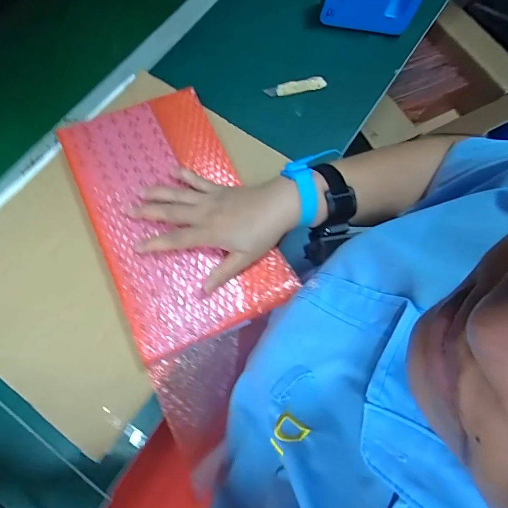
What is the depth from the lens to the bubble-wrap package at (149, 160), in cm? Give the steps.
Edges: (136, 105), (223, 332)
Actual span across the line of sight: about 28.7 cm
Span in the image = sqrt((223 - 136)^2 + (332 - 105)^2) = 243 px
Focal length: about 360 px
Distance from the camera = focal length * actual span / span in the image = 360 * 28.7 / 243 = 42.5 cm
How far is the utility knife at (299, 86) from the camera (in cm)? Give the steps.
Edges: (264, 93), (326, 81)
Actual span across the line of sight: about 9.0 cm
Span in the image = sqrt((326 - 264)^2 + (93 - 81)^2) = 63 px
Distance from the camera = focal length * actual span / span in the image = 360 * 9.0 / 63 = 51.4 cm
